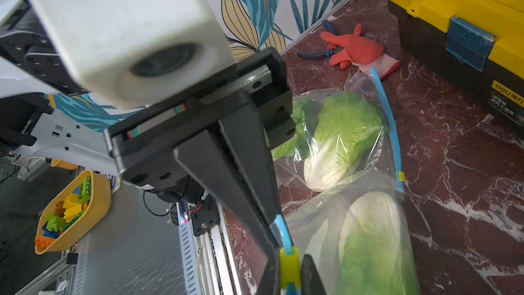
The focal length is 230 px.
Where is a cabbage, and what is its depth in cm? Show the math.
Position in the image: (349, 127)
Endpoints: (314, 133), (362, 153)
Apparent size = sqrt((362 - 314)^2 + (153 - 133)^2) = 52 px
Actual size: about 9.0 cm
Depth = focal length * actual size / apparent size = 230 * 9.0 / 52 = 39.8 cm
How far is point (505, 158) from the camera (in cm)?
35.5
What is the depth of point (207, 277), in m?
0.486
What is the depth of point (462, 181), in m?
0.366
